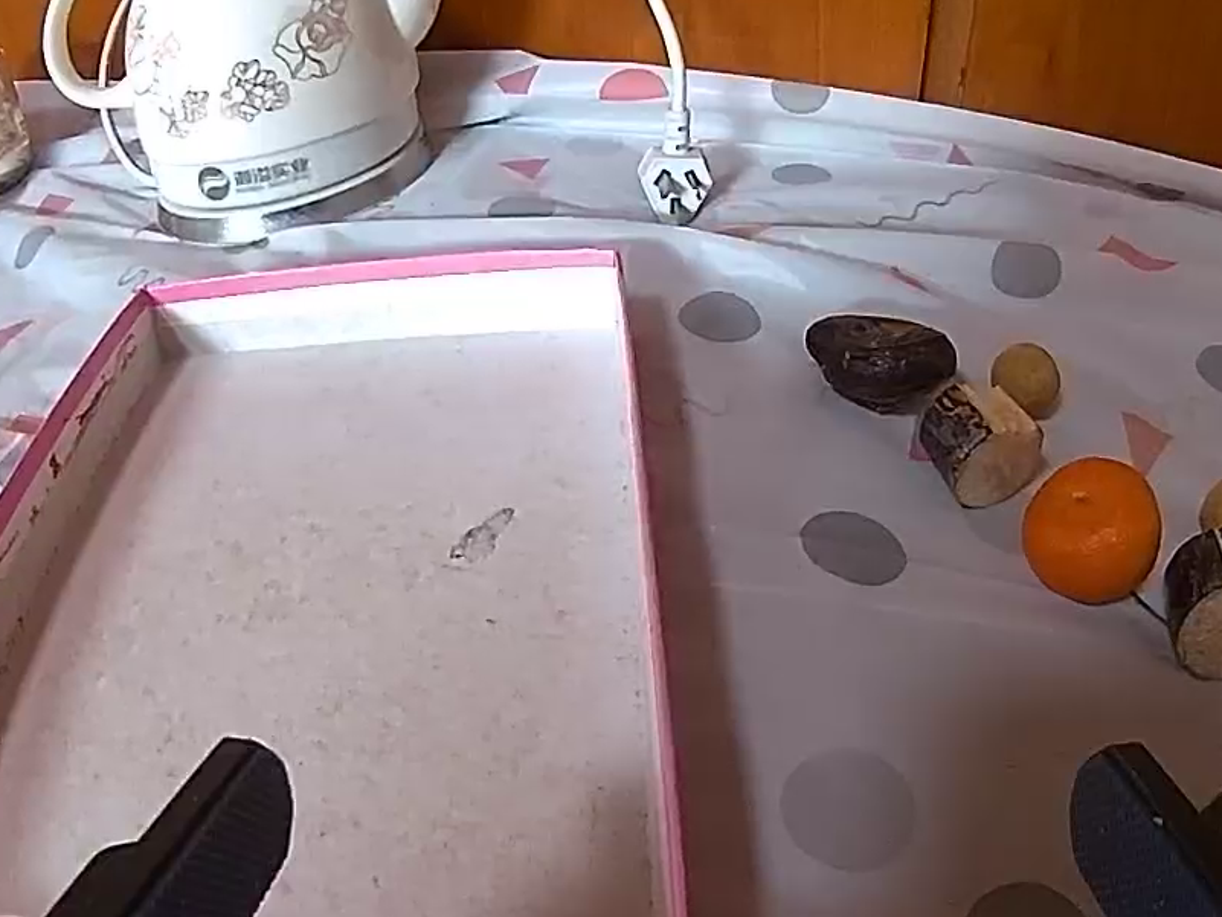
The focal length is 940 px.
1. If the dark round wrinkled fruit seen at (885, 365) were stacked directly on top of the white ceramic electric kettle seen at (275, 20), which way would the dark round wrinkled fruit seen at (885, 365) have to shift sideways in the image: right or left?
Left
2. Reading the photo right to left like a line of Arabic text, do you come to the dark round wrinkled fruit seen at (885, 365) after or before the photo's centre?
Before
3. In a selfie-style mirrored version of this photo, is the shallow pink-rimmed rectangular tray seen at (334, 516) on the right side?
Yes
